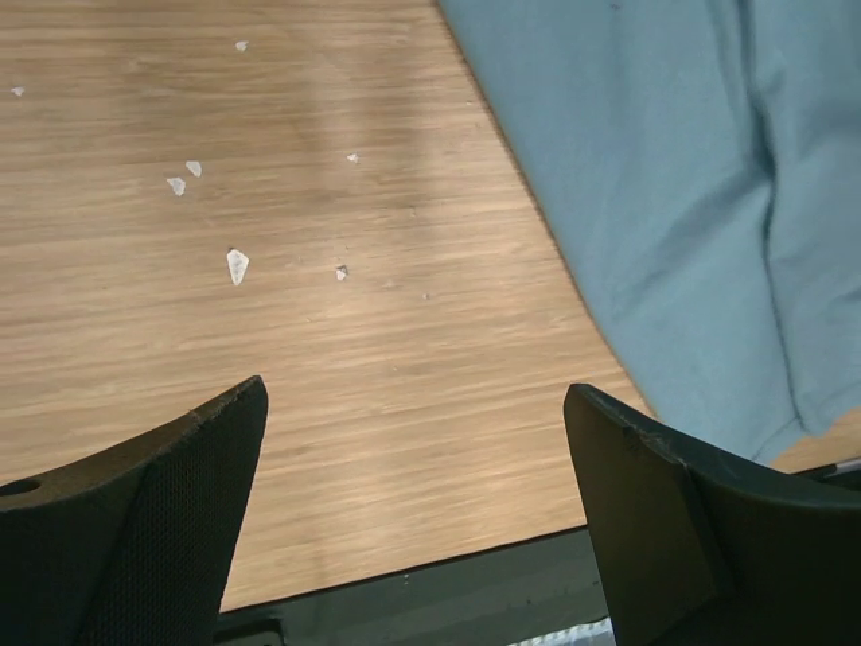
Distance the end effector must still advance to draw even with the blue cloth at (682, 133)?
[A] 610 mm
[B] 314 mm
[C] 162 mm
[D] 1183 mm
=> C
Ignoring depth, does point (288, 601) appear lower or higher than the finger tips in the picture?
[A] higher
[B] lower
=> B
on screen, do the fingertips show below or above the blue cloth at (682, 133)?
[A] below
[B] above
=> A
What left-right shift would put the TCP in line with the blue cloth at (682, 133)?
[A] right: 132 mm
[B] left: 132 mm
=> A
